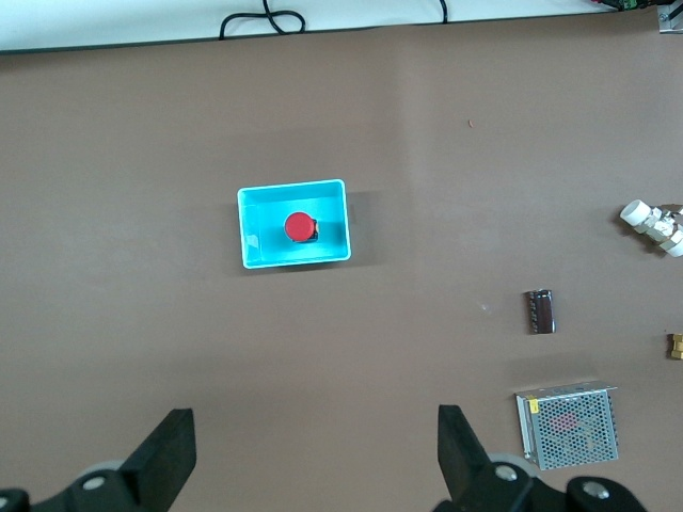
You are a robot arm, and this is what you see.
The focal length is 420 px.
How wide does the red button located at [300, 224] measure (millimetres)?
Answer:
39
